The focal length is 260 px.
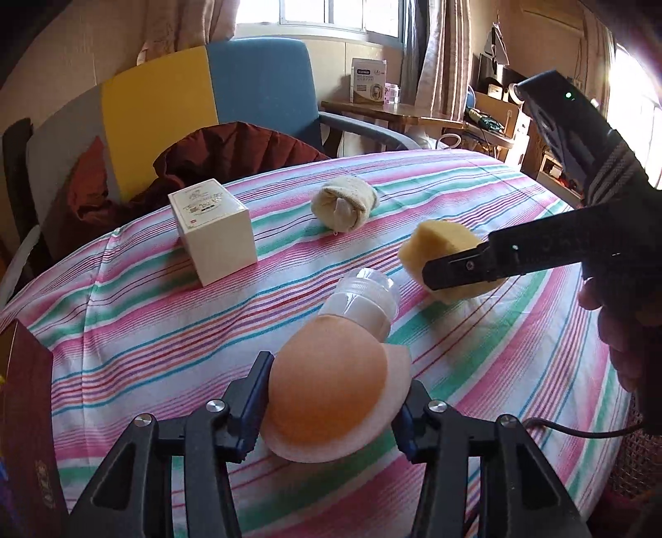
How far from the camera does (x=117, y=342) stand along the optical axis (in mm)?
145

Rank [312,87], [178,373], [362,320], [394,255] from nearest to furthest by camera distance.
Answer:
[362,320] < [178,373] < [394,255] < [312,87]

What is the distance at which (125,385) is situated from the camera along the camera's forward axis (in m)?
0.12

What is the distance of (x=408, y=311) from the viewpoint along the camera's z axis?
0.571 ft

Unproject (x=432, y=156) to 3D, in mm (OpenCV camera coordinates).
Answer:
(224, -277, 448)

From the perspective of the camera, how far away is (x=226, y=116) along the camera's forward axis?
638mm

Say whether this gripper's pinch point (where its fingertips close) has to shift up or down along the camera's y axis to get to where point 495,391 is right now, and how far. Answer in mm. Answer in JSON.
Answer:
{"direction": "down", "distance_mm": 30}

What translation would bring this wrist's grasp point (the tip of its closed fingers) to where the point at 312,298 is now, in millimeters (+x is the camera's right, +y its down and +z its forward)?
(-9, -28, 51)

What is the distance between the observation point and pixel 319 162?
1.265 ft

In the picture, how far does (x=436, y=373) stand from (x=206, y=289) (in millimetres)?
174

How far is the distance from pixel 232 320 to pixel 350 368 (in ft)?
0.34

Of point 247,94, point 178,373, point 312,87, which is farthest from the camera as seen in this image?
point 312,87

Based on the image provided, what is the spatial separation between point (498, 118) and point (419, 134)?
1.26 meters

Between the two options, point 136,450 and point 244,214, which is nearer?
point 136,450

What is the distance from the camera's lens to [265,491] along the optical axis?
0.298ft

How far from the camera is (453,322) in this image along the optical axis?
166 millimetres

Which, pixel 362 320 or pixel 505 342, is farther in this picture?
pixel 505 342

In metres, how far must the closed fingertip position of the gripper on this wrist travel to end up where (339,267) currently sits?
0.09

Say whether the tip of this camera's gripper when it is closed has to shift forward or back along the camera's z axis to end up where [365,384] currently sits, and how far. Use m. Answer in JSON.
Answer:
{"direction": "back", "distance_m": 0.047}

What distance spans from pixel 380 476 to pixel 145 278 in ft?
0.78

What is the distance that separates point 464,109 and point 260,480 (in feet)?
6.24

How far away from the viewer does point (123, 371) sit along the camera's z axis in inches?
5.08

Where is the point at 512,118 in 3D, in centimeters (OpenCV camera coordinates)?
(145.7, -132.7, 123.3)

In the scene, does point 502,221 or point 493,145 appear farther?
point 493,145

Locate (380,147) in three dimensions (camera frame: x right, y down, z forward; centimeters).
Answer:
(36.0, -92.5, 146.2)

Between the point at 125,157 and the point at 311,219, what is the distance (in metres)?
0.75

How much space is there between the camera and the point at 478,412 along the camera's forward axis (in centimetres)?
11.8
